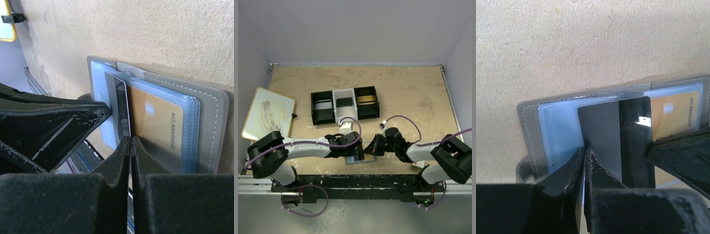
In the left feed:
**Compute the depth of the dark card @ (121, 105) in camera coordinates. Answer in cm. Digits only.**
15.8

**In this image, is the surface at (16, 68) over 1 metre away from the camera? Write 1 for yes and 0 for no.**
0

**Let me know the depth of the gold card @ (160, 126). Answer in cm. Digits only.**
11.9

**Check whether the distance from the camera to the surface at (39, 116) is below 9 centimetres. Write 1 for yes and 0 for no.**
0

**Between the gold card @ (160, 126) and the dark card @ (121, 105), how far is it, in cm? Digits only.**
4.8

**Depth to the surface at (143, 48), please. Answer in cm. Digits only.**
12.8

